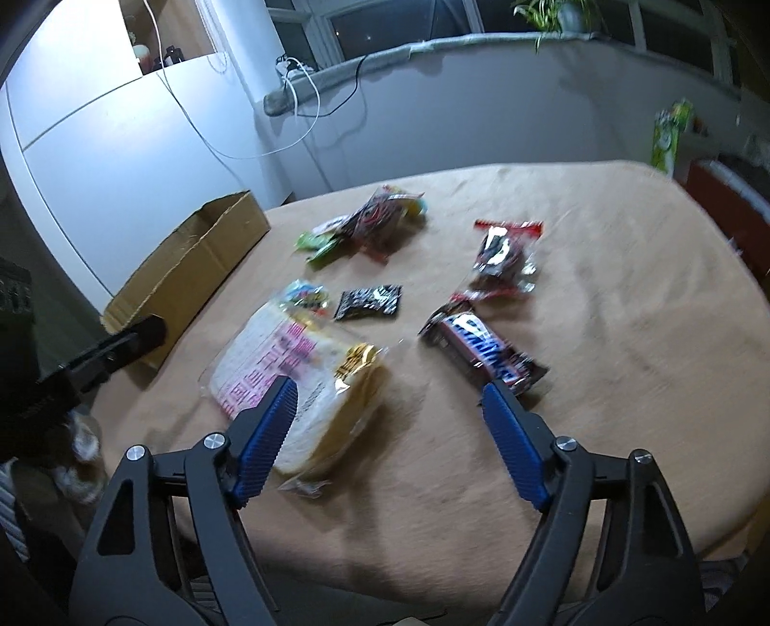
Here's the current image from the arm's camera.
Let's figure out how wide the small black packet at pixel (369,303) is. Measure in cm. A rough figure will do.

2

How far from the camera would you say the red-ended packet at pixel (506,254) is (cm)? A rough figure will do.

19

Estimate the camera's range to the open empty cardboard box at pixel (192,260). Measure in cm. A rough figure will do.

28

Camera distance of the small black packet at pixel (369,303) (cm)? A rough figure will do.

22

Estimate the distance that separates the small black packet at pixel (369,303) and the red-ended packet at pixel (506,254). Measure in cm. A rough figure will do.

10

